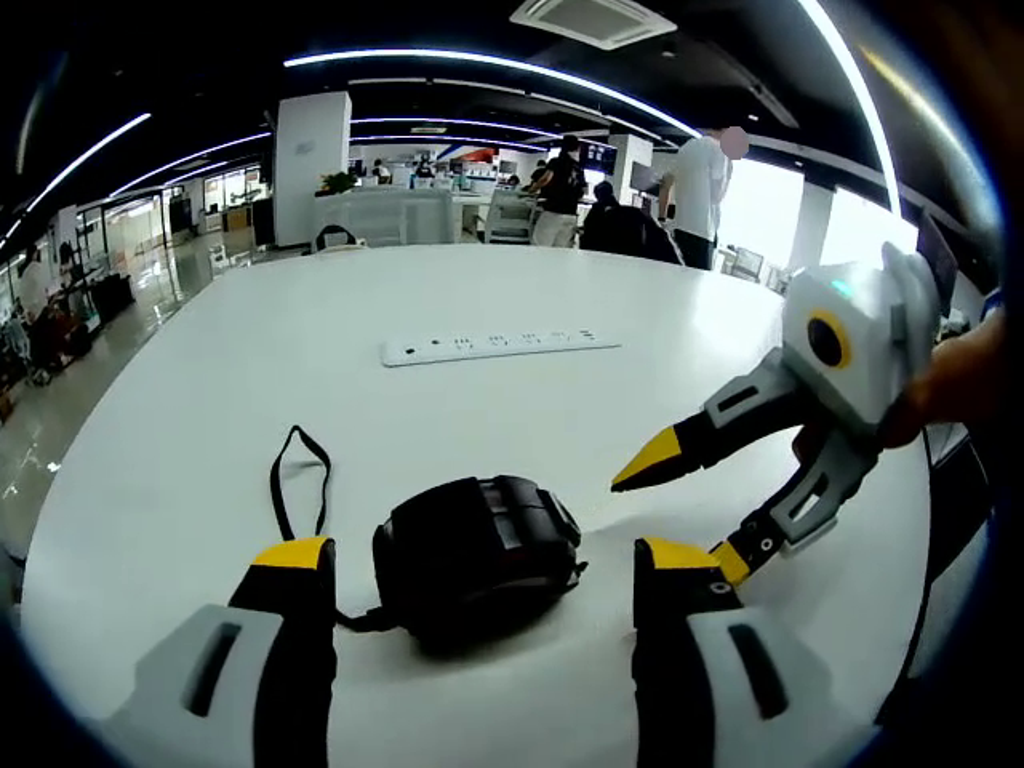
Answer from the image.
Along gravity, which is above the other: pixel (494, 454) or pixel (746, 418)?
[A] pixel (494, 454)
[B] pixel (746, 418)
[B] pixel (746, 418)
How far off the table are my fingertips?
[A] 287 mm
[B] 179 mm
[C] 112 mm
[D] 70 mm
[D] 70 mm
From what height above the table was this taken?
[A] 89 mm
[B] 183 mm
[B] 183 mm
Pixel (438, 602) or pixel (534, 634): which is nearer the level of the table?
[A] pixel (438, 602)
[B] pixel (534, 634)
[B] pixel (534, 634)
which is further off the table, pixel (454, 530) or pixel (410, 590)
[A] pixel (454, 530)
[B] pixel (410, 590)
[A] pixel (454, 530)
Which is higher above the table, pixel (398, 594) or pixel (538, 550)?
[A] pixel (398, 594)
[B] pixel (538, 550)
[B] pixel (538, 550)
